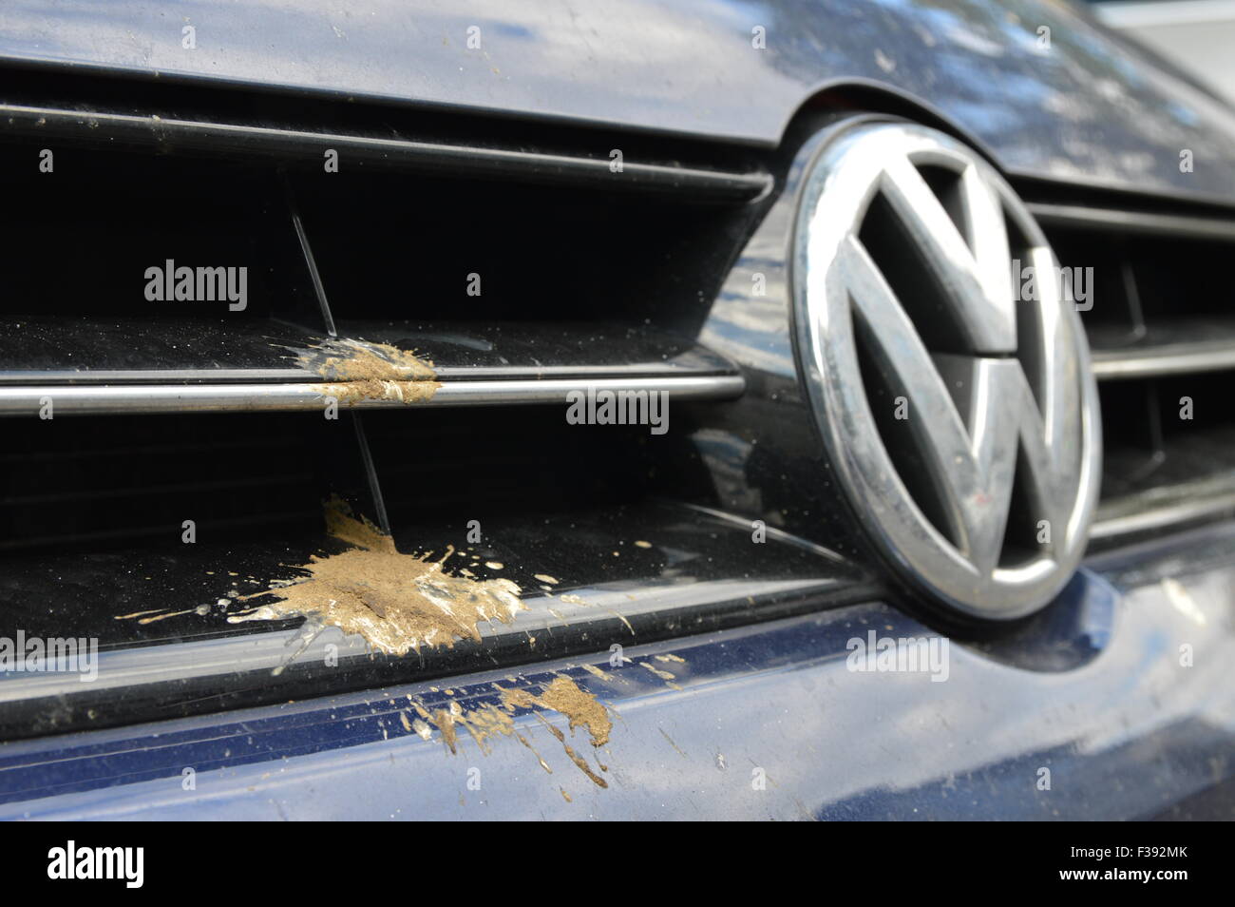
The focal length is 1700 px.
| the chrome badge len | 5 inches. |
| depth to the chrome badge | 18 inches. |
